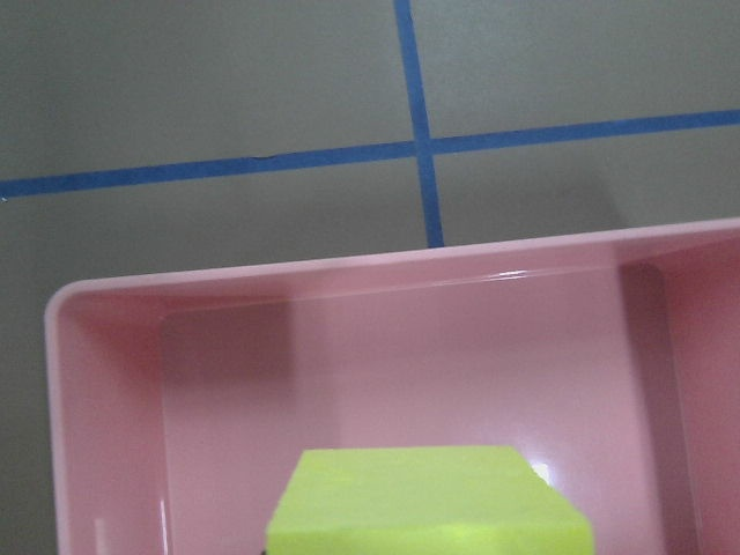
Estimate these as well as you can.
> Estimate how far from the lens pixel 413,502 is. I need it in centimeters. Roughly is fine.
The camera is 12 cm from pixel 413,502.
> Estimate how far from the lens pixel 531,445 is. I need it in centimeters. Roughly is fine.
The camera is 31 cm from pixel 531,445.
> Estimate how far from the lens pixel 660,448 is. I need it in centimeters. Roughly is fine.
The camera is 32 cm from pixel 660,448.
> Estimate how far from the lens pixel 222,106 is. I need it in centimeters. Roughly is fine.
The camera is 32 cm from pixel 222,106.
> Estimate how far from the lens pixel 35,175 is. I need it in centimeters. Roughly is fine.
The camera is 31 cm from pixel 35,175.
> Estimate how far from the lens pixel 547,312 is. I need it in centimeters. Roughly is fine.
The camera is 32 cm from pixel 547,312.
